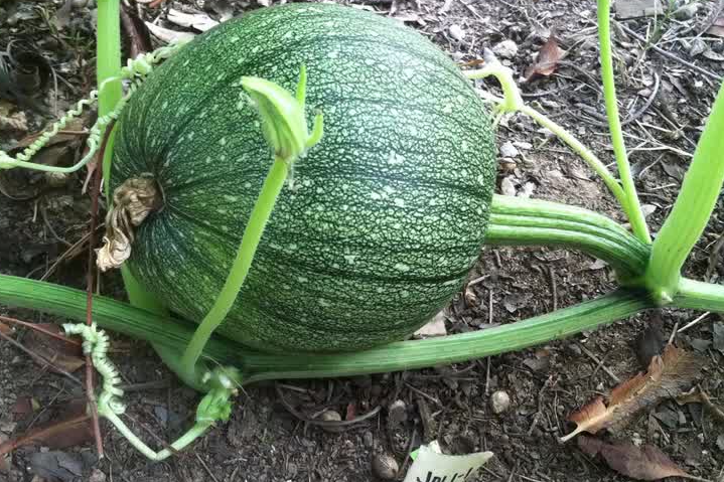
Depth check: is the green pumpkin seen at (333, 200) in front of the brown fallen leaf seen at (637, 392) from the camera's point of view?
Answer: yep
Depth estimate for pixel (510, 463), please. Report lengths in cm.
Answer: About 65.1 cm from the camera.
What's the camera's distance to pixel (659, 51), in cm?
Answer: Around 78.8 cm.
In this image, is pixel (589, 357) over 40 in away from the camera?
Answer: nope
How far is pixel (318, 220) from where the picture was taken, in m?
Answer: It's 0.544 m away.
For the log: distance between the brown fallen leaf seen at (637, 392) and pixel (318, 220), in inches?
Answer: approx 9.2 in
